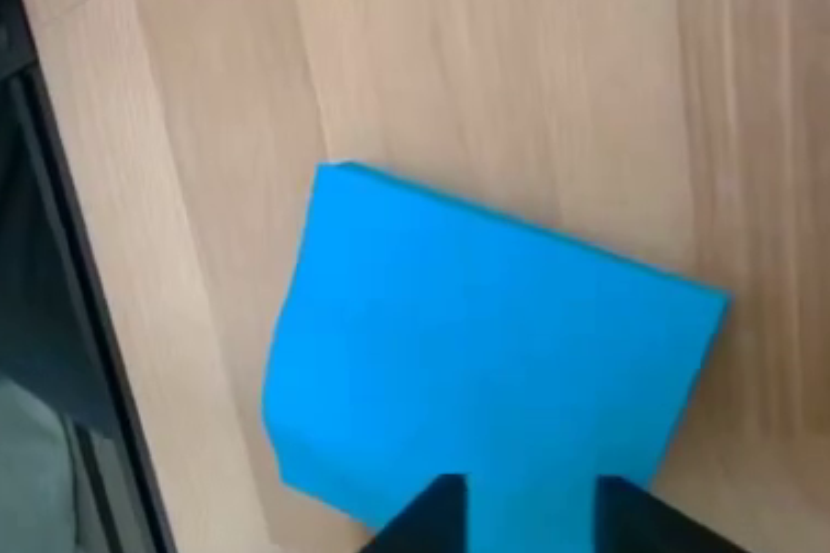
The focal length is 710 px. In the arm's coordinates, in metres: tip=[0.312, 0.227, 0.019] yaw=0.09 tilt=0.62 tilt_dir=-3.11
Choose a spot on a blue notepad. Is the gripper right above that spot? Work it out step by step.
Blue notepad: pixel (488, 387)
Going straight down, the gripper lands at: (562, 472)
Error right in the image ≈ -0.014 m
Error up in the image ≈ 0.012 m
Image right, in the arm's axes = (cos(yaw), sin(yaw)) = (cos(0.09), sin(0.09)) = (0.996, 0.090)
Image up, in the arm's axes = (-sin(yaw), cos(yaw)) = (-0.090, 0.996)
Move = error right * image right + error up * image up = -0.014 * (0.996, 0.090) + 0.012 * (-0.090, 0.996) = (-0.015, 0.011) m
Goal = tip + move = (0.312, 0.227) + (-0.015, 0.011) = (0.297, 0.238) m
Distance to move = sqrt((-0.015)^2 + 0.011^2) = 0.019 m
Lined up (within 0.02 m)? 0.019 < 0.02, so yes
